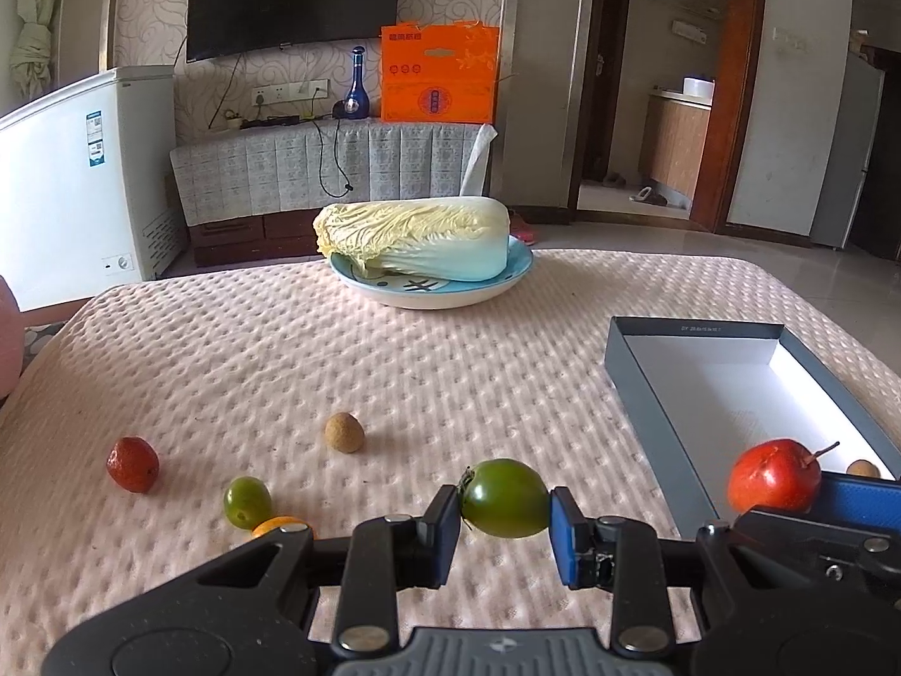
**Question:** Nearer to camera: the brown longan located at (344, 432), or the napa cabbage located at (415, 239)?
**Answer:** The brown longan.

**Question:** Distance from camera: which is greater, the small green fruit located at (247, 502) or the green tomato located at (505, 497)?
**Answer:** The small green fruit.

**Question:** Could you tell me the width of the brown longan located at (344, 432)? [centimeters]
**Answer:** About 2.5 cm.

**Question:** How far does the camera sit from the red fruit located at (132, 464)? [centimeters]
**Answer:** About 20.7 cm.

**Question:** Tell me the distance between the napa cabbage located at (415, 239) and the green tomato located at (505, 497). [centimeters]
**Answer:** About 32.9 cm.

